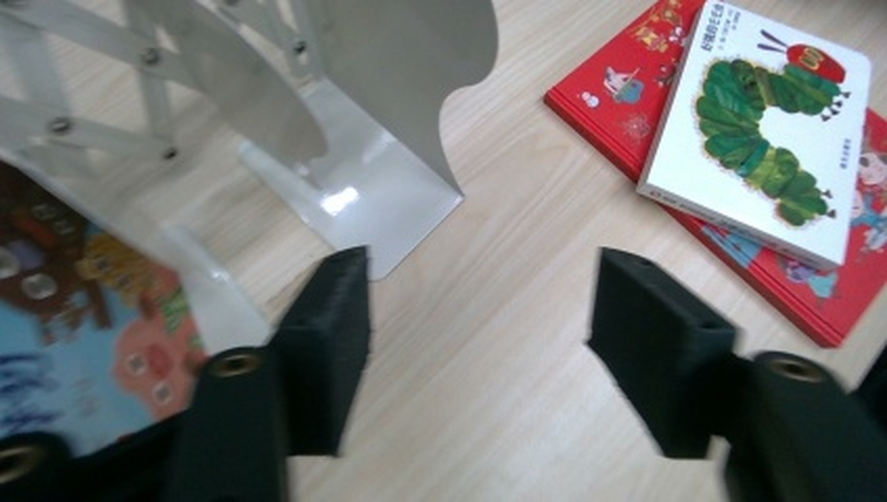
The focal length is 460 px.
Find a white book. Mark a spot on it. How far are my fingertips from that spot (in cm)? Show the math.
Where the fingertips would meet: pixel (482, 281), depth ≈ 11.4 cm
White book: pixel (752, 164), depth ≈ 29.6 cm
Ahead = object depth − fingertip depth = 29.6 − 11.4 = 18.2 cm
Right of the fingertips ≈ 19.3 cm
Down from the fingertips ≈ -6.5 cm
Distance = √(ahead² + right² + down²) = √(18.2² + 19.3² + (-6.5)²) = 27.3 cm
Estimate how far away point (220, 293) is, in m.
0.275
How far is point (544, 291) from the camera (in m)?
0.288
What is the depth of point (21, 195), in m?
0.182
